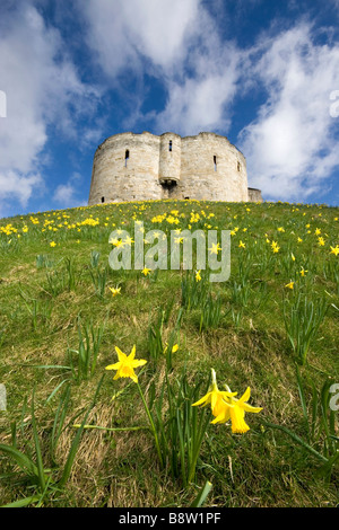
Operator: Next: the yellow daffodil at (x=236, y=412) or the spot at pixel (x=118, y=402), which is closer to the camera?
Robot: yellow daffodil at (x=236, y=412)
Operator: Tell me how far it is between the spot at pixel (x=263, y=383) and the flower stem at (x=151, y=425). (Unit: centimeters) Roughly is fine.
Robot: 33
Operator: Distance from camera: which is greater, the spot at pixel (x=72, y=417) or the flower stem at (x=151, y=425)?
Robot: spot at pixel (x=72, y=417)
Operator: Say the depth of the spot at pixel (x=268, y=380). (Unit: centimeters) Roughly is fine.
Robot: 70
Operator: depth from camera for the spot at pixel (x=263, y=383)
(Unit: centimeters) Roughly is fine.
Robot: 70
